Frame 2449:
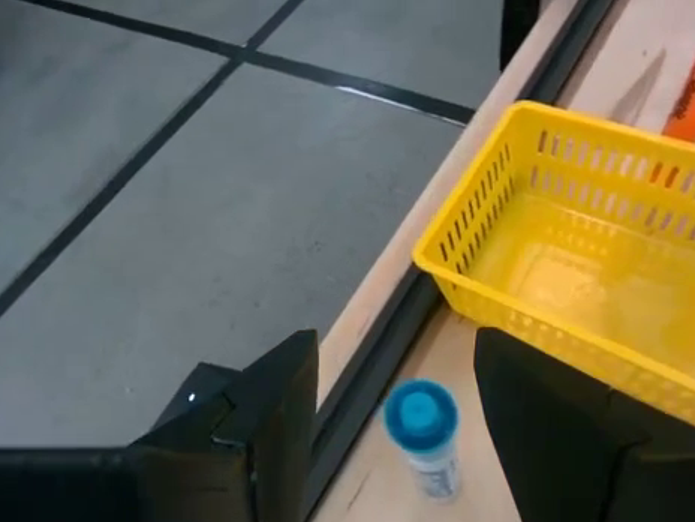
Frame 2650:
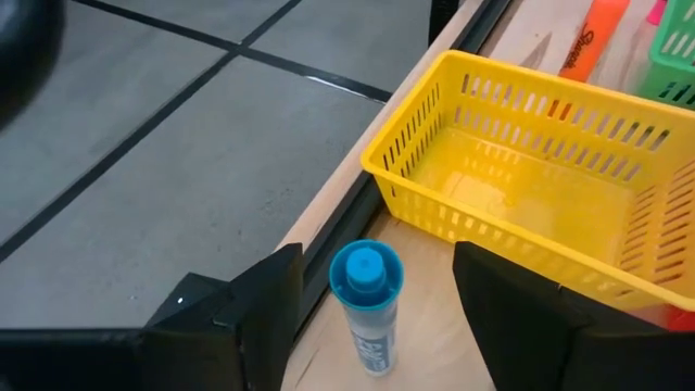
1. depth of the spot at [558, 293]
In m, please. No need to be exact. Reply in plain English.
0.07 metres or so.
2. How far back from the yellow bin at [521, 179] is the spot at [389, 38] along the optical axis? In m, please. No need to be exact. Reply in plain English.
1.56 metres more distance.
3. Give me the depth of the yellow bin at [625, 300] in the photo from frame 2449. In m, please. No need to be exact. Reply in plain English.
Its depth is about 0.24 metres.
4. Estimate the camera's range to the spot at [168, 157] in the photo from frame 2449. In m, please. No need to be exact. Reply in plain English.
The camera is 1.71 metres from the spot at [168, 157] in the photo from frame 2449.
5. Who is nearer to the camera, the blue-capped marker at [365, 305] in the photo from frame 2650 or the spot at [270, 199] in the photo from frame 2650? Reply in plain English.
The blue-capped marker at [365, 305] in the photo from frame 2650 is closer.
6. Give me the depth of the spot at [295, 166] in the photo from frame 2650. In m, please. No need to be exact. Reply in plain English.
It's about 1.39 metres away.
